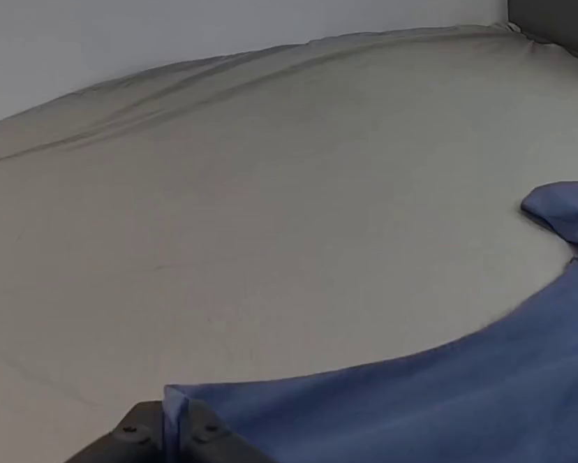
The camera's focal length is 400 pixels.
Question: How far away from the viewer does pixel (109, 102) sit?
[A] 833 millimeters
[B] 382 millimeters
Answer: A

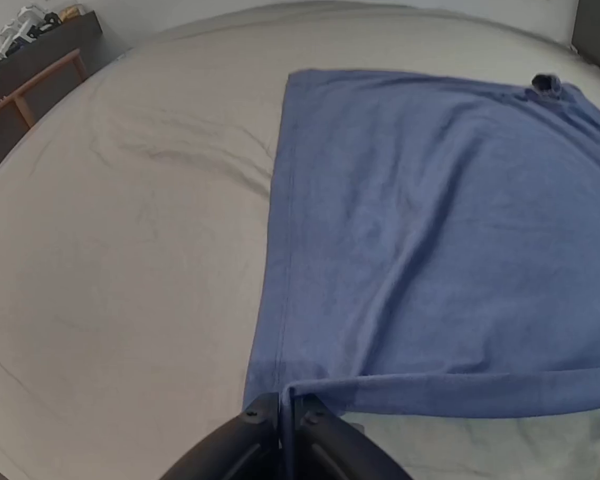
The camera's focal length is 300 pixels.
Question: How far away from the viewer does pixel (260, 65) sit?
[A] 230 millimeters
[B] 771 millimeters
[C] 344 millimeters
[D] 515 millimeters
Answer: D

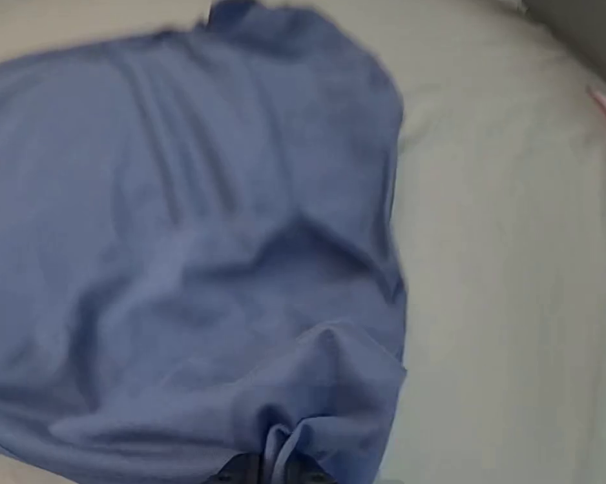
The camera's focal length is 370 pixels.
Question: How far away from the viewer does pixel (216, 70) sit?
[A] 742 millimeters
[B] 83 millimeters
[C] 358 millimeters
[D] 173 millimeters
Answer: C

